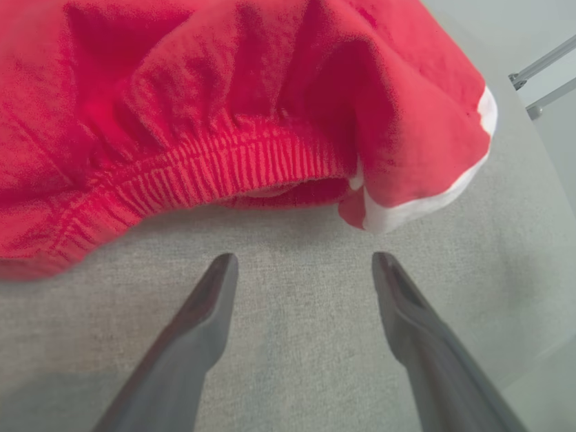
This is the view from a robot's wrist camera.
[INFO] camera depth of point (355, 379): 177 mm.
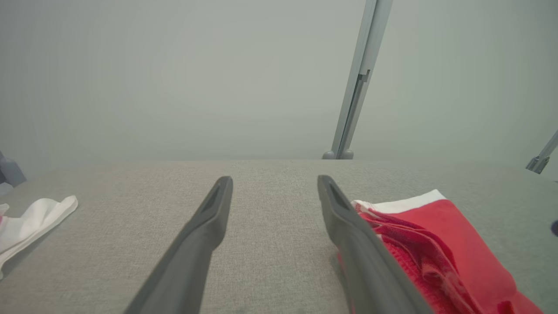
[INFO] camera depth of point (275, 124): 651 mm.
